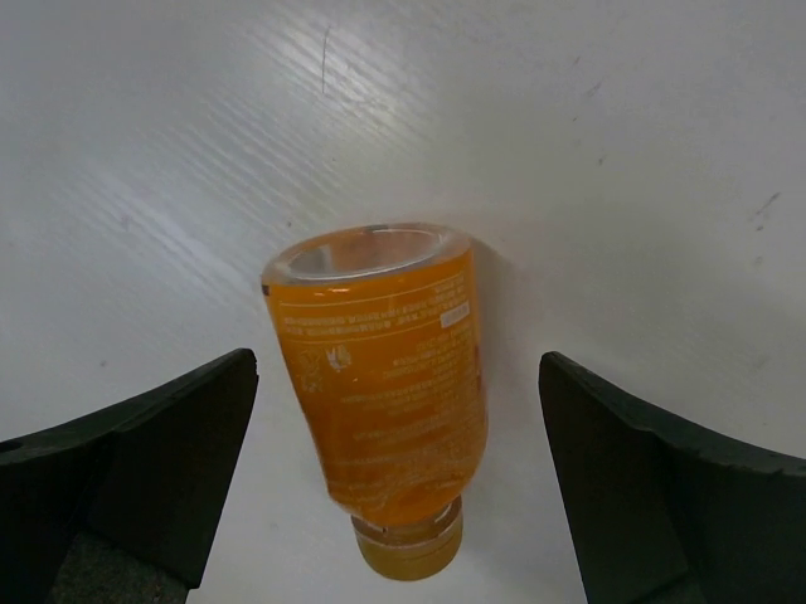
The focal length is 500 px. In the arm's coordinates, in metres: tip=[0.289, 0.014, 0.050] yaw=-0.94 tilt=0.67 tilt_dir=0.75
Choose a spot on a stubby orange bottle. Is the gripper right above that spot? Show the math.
Stubby orange bottle: pixel (373, 307)
Going straight down, the gripper lands at: (394, 361)
Error right in the picture ≈ -0.001 m
Error up in the picture ≈ 0.023 m
Picture right, in the arm's axes = (cos(yaw), sin(yaw)) = (cos(-0.94), sin(-0.94)) = (0.590, -0.808)
Picture up, in the arm's axes = (-sin(yaw), cos(yaw)) = (0.808, 0.590)
Move = error right × picture right + error up × picture up = -0.001 × (0.590, -0.808) + 0.023 × (0.808, 0.590) = (0.018, 0.014) m
New position = tip + move = (0.289, 0.014) + (0.018, 0.014) = (0.307, 0.028) m
Distance to move = √(0.018² + 0.014²) = 0.023 m
Lined up (within 0.02 m)? 0.023 ≥ 0.02, so no
